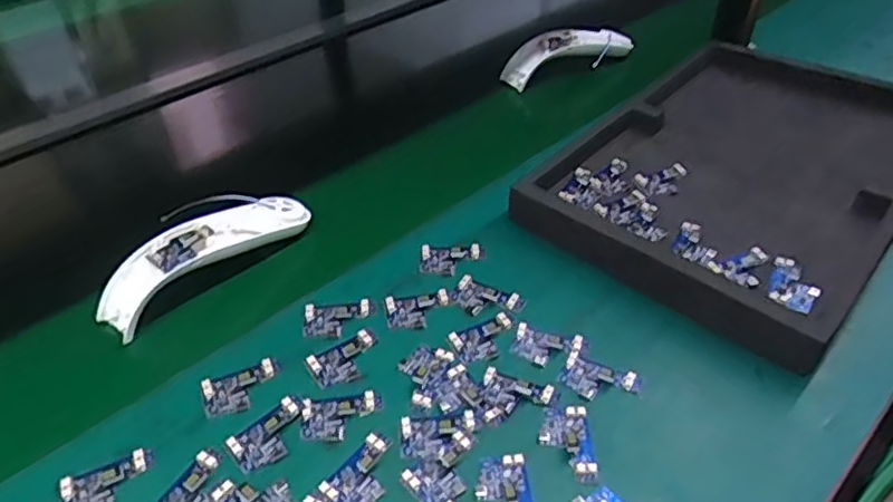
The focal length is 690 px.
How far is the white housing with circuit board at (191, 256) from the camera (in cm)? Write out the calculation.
Opposite edges: (95, 322), (290, 197)
Actual size ≈ 20.3 cm
Size in the image = √((290 − 95)² + (322 − 197)²) = 232 px
Distance = focal length × actual size ÷ size in the image = 690 × 20.3 ÷ 232 = 60.4 cm
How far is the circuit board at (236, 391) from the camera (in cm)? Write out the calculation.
Opposite edges: (202, 397), (278, 371)
Actual size ≈ 5.9 cm
Size in the image = √((278 − 202)² + (397 − 371)²) = 80 px
Distance = focal length × actual size ÷ size in the image = 690 × 5.9 ÷ 80 = 50.9 cm
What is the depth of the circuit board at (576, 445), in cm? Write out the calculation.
Opposite edges: (580, 405), (580, 482)
Actual size ≈ 5.3 cm
Size in the image = 482 − 405 = 77 px
Distance = focal length × actual size ÷ size in the image = 690 × 5.3 ÷ 77 = 47.5 cm
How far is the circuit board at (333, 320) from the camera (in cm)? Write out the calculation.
Opposite edges: (303, 321), (370, 314)
Actual size ≈ 5.4 cm
Size in the image = √((370 − 303)² + (321 − 314)²) = 67 px
Distance = focal length × actual size ÷ size in the image = 690 × 5.4 ÷ 67 = 55.6 cm
